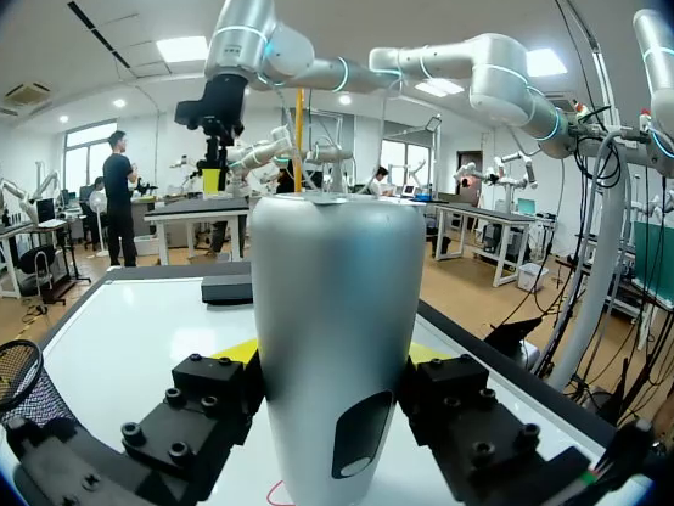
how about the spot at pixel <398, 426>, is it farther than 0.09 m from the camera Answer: Yes.
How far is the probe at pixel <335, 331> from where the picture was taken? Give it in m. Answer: 0.07
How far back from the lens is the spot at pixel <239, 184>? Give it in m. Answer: 2.43
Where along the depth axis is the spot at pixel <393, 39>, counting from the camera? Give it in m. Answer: 2.08
